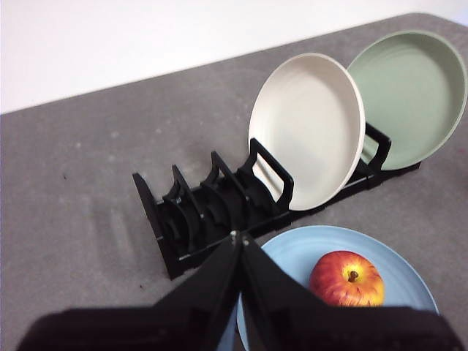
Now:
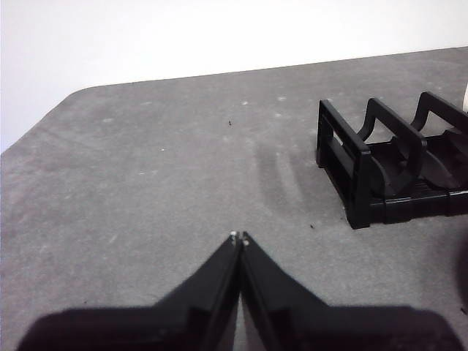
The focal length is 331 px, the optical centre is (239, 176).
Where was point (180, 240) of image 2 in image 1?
hidden
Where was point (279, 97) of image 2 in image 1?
[112, 133]
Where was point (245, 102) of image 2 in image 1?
[78, 144]
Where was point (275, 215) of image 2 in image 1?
[111, 282]
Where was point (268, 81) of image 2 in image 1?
[100, 110]
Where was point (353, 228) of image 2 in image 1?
[171, 279]
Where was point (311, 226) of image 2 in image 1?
[141, 286]
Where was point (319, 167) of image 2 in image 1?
[148, 219]
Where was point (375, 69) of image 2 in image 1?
[198, 85]
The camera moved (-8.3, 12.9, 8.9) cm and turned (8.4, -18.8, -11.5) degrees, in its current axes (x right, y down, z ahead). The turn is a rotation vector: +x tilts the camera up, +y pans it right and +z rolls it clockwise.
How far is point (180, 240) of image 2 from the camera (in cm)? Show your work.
In image 1: hidden, so can't triangulate
Estimated depth ≈ 30.3 cm
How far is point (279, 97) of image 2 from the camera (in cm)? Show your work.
In image 1: (112, 133)
Lens distortion: small
With the camera's turn undone = (112, 133) rotated by (-8.4, 18.8, 11.5) degrees = (232, 171)
Shift in y = 171 - 97 = 74 px
Pixels from centre = 171 - 176 = -5 px
Depth = (focal length × move down - pixels from centre × move ahead) / shift = (331 × 12.9 - (-5) × 8.9) / 74 = (4269.9 - (-44.5)) / 74 = 4314.4 / 74 = 58.3 cm
